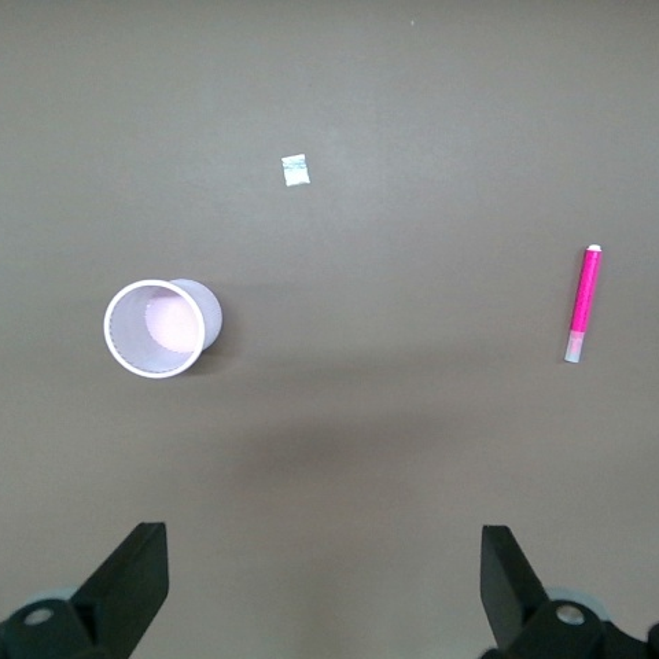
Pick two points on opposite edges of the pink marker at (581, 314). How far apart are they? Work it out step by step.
Physical span ≈ 13.2 cm
Endpoints: (572, 362), (595, 245)
Span in the image = sqrt((595 - 572)^2 + (362 - 245)^2) = 119 px
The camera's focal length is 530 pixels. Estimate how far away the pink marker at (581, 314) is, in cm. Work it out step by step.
Depth = focal length * physical span / span in the image = 530 * 13.2 / 119 = 58.8 cm
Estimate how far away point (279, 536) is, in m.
0.621
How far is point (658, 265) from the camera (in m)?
0.591
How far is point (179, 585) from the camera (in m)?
0.624
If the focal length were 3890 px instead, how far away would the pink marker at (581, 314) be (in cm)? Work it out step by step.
Depth = focal length * physical span / span in the image = 3890 * 13.2 / 119 = 431.5 cm
